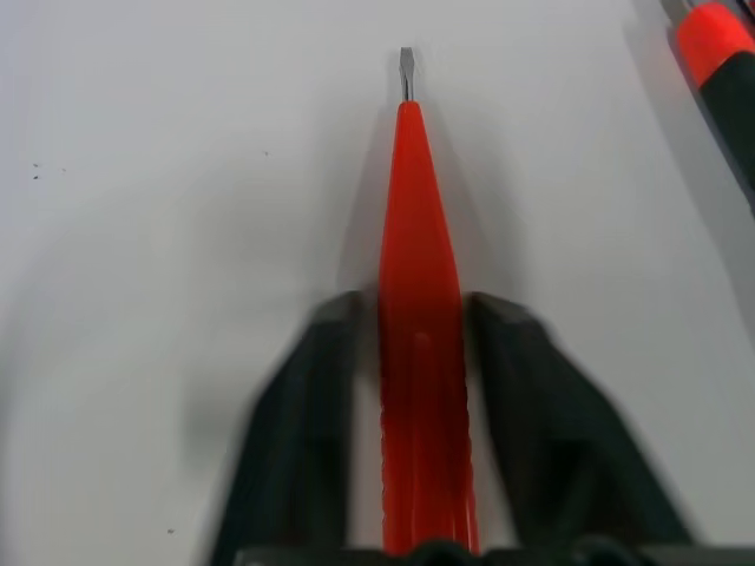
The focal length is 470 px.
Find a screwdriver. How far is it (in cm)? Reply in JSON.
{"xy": [428, 495], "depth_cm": 8.8}
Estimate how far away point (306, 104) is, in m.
0.111
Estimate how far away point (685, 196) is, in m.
0.109
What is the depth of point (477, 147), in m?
0.108
